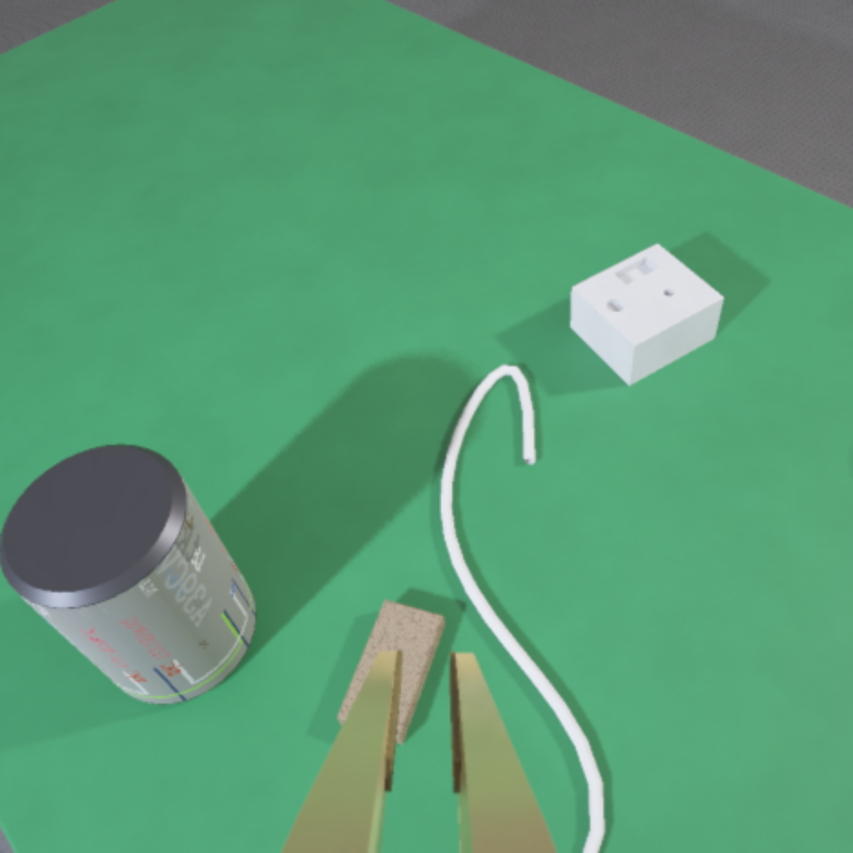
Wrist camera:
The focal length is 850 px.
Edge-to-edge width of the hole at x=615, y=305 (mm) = 10
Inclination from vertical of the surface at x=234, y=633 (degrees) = 0
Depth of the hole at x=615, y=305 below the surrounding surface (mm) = 4
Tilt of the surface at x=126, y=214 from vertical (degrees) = 90
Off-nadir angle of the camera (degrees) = 38
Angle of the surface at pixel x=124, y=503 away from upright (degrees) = 90
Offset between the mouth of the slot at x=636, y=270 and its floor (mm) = 6
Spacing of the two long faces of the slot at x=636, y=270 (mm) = 12
